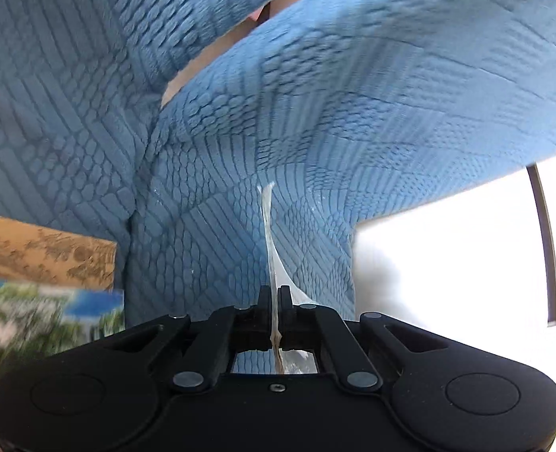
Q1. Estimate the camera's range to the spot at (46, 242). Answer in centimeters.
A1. Approx. 13 centimeters

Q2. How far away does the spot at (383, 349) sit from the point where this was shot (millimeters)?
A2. Approx. 75 millimeters

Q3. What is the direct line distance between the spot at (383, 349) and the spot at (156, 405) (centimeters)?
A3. Approx. 6 centimeters

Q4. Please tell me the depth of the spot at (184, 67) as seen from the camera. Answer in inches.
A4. Approx. 8 inches

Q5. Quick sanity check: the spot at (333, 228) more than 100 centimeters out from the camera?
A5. No

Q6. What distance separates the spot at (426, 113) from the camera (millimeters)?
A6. Approx. 260 millimeters

